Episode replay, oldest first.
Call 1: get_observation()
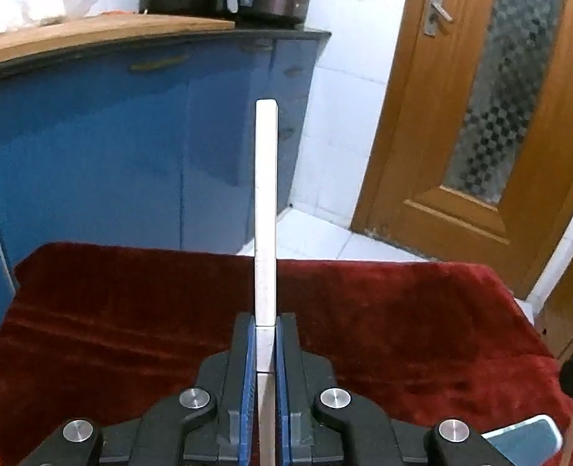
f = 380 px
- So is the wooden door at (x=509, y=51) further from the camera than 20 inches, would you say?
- Yes.
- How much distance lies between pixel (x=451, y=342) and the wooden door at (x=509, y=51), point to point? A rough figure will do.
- About 46 inches.
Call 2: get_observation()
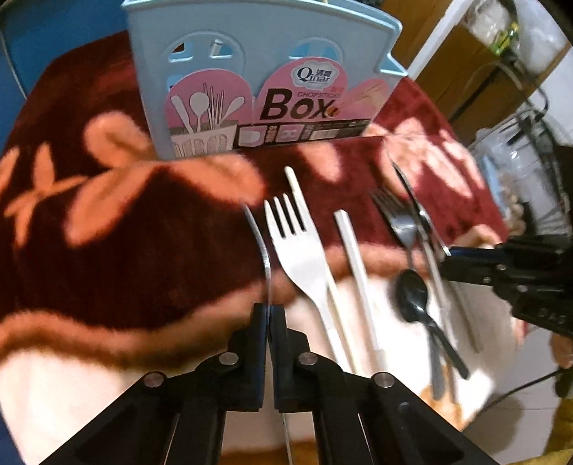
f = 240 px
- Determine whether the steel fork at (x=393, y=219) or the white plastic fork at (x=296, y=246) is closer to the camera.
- Pretty sure it's the white plastic fork.
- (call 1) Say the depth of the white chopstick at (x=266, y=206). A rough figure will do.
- Somewhere near 5 inches.
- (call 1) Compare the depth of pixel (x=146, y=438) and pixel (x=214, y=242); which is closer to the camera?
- It looks like pixel (x=146, y=438) is nearer.
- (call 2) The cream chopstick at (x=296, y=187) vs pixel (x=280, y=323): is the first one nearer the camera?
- No.
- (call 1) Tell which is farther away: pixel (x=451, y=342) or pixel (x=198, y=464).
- Pixel (x=451, y=342) is more distant.
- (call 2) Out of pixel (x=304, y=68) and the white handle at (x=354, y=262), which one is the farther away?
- The more distant is the white handle at (x=354, y=262).
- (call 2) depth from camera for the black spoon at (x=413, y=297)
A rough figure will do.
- 5 inches or so.
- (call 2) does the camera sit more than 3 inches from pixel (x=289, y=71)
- Yes.
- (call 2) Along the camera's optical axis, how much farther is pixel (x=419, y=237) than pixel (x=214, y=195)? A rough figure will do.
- The gap is 1 inch.
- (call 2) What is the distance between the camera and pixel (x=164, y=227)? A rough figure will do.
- 5 inches from the camera.
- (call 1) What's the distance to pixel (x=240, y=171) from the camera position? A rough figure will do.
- About 44 inches.
